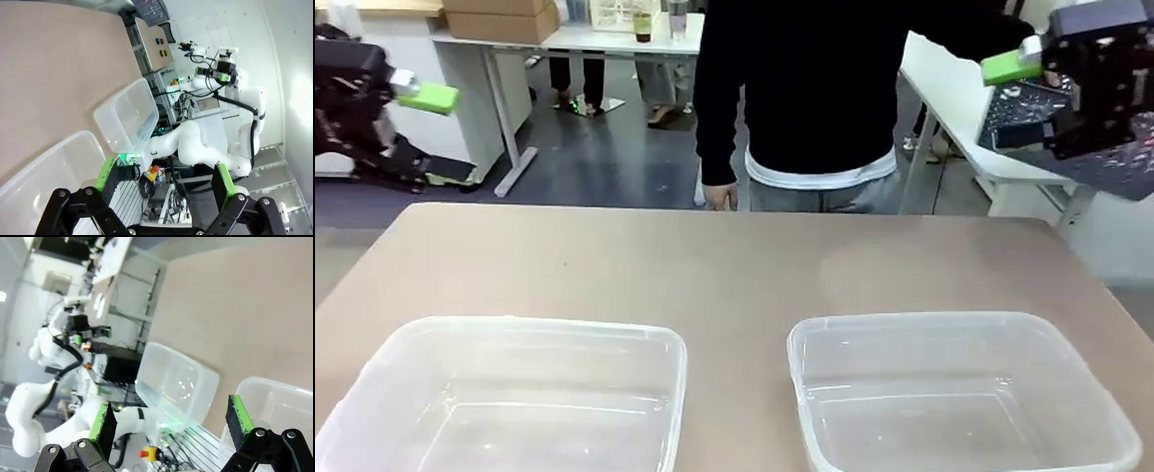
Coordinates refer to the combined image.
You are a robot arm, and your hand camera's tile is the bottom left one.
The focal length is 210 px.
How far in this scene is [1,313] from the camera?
3168 millimetres

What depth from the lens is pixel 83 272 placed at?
431.8 centimetres

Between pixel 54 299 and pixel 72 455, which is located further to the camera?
pixel 54 299

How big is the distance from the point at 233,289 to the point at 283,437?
587 mm

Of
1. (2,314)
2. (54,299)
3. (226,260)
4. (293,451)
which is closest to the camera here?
(293,451)

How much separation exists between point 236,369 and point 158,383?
1.251ft

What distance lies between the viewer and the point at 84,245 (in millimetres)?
4109

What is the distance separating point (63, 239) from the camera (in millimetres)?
3847

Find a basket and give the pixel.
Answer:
(290, 402)

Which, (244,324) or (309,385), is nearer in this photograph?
(309,385)

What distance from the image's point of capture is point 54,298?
13.800 ft

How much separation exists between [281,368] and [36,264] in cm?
490.5

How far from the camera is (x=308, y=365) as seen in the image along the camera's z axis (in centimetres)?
36.5

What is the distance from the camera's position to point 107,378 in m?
1.78

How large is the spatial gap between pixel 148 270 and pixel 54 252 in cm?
251.2

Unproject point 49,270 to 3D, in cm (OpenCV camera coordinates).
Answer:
(-239.3, -187.1, 395.1)

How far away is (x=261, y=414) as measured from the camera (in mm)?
445

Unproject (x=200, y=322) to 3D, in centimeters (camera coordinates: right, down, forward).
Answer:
(15.1, -11.0, 70.2)
